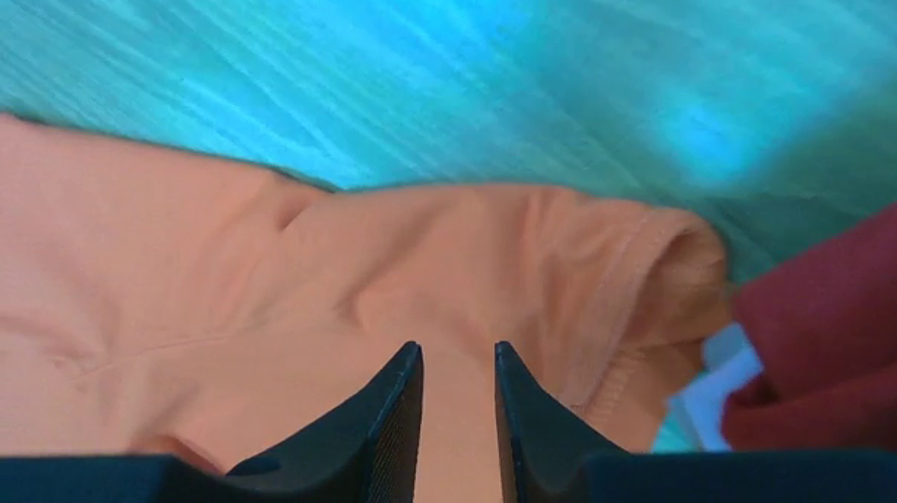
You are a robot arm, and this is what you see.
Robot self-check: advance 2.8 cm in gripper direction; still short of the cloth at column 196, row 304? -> Yep
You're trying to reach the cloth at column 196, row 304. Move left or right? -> That's left.
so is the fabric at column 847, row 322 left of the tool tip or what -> Nope
